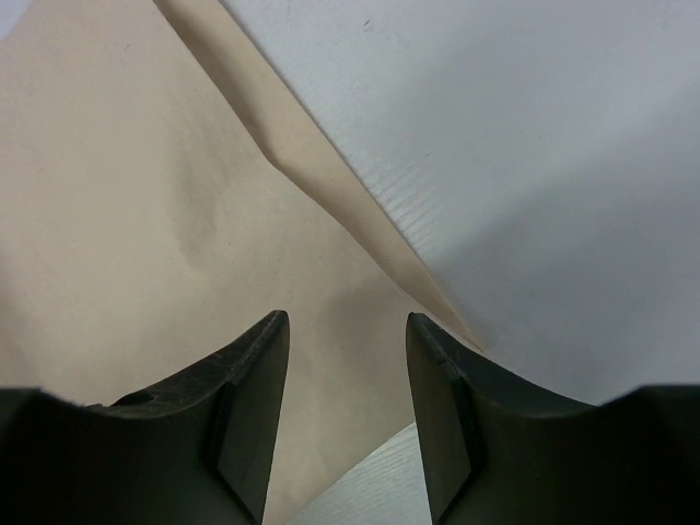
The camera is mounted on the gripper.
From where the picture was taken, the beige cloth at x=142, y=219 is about 23.2 centimetres away.
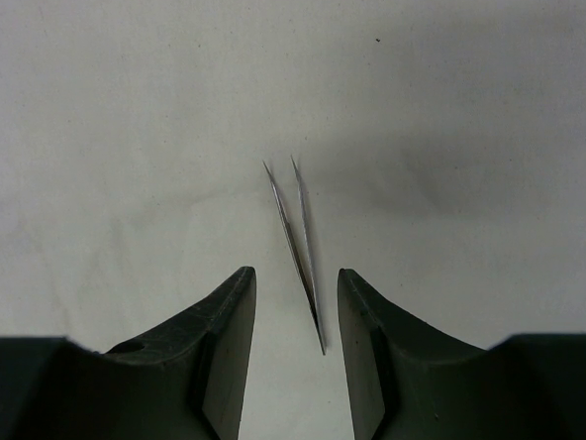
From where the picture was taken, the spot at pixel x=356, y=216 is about 19.9 centimetres away.
